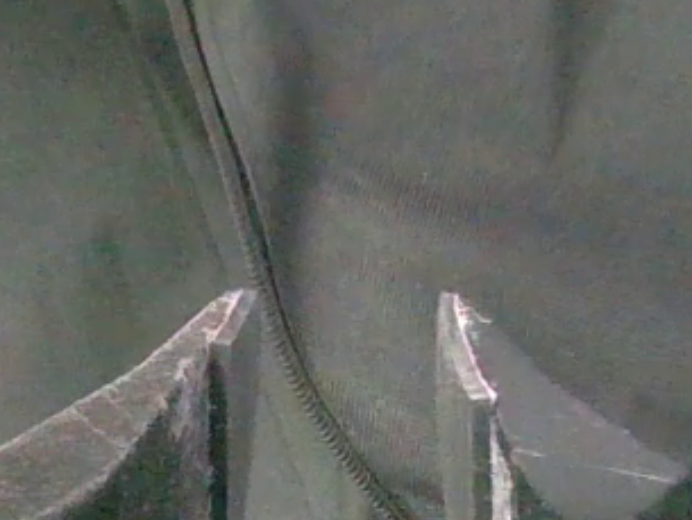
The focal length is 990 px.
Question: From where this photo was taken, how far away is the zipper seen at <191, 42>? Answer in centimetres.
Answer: The range from the camera to the zipper seen at <191, 42> is 20.5 centimetres.

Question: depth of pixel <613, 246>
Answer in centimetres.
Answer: Pixel <613, 246> has a depth from the camera of 20.6 centimetres.

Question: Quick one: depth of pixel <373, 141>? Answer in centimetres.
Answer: Relative to the camera, pixel <373, 141> sits at a depth of 20.5 centimetres.

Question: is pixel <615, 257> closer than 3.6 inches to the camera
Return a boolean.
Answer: False

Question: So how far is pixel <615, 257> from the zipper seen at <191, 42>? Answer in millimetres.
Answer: The vector from pixel <615, 257> to the zipper seen at <191, 42> has a length of 100 millimetres.

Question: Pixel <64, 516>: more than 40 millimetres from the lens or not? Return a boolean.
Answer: True

